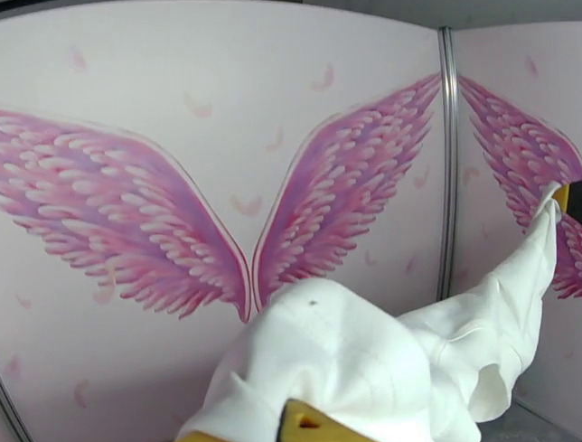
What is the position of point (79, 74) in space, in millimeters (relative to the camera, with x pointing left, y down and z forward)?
(362, -256, 541)

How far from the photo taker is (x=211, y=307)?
74.8 cm

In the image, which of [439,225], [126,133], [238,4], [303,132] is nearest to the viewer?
[126,133]

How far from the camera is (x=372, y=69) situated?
2.689 feet

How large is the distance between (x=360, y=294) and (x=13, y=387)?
33.35 inches

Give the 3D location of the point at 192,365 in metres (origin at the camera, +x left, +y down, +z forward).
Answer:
(0.208, 0.308, 0.752)

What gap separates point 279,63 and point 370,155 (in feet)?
0.985

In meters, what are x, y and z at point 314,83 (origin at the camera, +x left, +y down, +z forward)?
(-0.052, -0.287, 0.759)

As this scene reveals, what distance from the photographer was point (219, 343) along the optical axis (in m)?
0.771

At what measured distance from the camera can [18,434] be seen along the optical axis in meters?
0.548

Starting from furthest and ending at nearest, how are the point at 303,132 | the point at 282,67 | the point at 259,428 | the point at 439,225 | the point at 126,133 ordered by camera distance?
1. the point at 439,225
2. the point at 303,132
3. the point at 282,67
4. the point at 126,133
5. the point at 259,428

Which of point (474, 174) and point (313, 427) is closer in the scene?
point (313, 427)

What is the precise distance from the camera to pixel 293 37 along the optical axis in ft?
2.345

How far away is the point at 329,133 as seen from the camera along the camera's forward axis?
0.799m

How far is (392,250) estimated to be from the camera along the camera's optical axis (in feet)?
3.124

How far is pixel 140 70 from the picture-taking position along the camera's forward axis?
59.4 centimetres

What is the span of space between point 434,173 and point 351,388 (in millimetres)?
975

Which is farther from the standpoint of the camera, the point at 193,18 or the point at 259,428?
the point at 193,18

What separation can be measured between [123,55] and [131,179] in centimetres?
22.6

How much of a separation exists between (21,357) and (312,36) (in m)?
0.893

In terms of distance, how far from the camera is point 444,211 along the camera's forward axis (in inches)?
40.13

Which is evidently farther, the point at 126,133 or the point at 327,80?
the point at 327,80

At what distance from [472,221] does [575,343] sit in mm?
456
